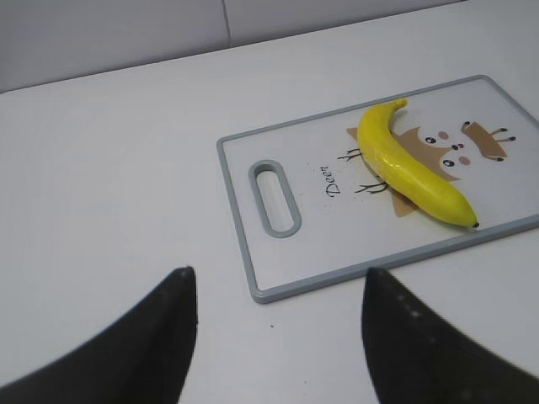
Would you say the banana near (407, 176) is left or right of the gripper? Right, no doubt.
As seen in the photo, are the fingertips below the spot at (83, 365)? No.
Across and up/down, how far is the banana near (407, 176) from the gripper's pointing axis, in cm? Go 13.0cm to the right and 5.9cm down.
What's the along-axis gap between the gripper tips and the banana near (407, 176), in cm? Close to 28.8cm.
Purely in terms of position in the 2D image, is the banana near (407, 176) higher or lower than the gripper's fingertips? In the 2D image, the banana near (407, 176) appears higher than the gripper's fingertips.
